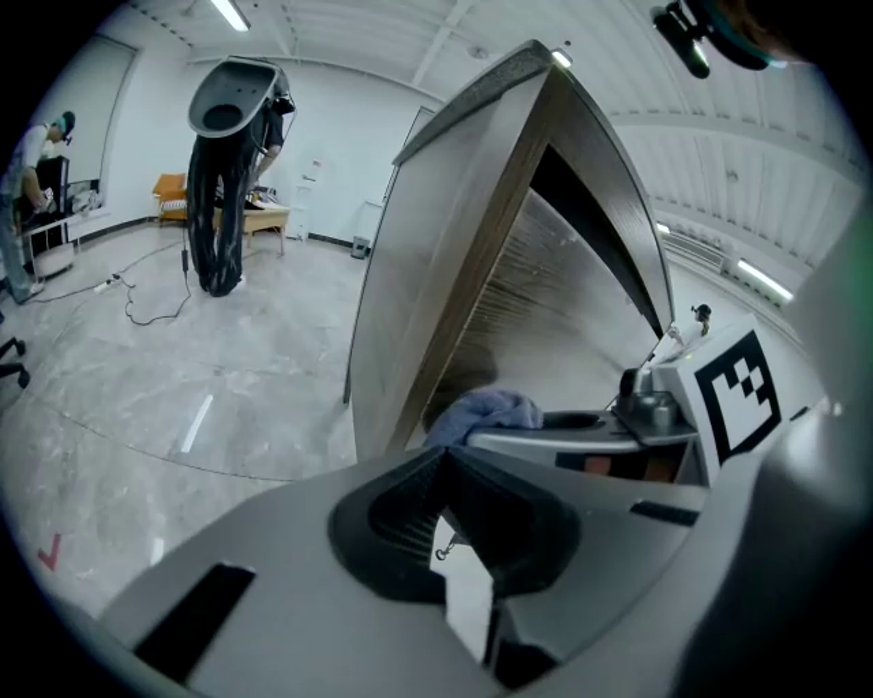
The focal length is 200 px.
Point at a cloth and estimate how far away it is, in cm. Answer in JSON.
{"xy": [490, 408], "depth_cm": 13.9}
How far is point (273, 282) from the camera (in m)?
1.197
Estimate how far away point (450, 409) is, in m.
0.146
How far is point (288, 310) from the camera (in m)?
1.020
